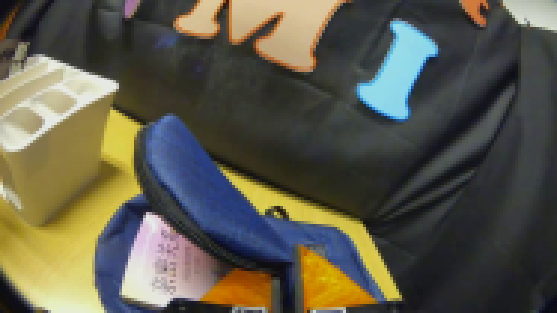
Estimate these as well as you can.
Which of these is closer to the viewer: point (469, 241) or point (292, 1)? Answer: point (292, 1)
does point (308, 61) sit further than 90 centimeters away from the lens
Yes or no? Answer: no
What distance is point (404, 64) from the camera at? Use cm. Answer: 47.0 centimeters
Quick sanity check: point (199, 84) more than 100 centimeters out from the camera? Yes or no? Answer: no
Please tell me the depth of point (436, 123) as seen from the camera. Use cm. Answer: 53.2 centimeters
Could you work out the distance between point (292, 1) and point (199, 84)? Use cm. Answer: 34.0 centimeters
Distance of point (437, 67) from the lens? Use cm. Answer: 46.8 centimeters
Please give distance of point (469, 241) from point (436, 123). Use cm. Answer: 50.1 centimeters
